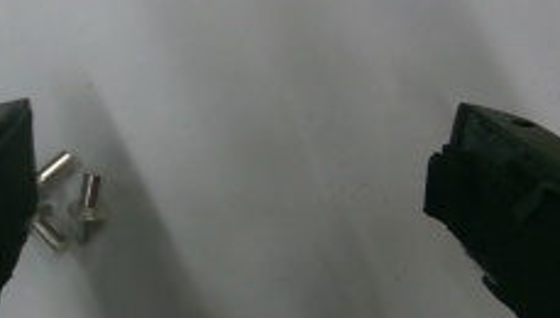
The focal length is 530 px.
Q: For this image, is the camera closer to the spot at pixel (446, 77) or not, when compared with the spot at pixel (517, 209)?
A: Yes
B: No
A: B
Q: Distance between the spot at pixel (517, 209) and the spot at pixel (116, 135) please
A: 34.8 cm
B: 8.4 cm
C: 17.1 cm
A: B
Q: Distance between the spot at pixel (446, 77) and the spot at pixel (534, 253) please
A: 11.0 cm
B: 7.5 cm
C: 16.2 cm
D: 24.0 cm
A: B
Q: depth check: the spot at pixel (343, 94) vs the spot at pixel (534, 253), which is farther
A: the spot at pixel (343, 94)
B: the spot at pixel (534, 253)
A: A
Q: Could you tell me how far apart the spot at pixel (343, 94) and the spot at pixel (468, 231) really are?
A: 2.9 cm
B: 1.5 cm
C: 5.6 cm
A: C
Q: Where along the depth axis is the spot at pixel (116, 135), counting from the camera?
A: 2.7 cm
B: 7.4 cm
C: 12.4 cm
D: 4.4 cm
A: C
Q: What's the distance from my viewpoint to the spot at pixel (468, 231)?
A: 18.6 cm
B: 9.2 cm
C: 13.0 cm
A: B
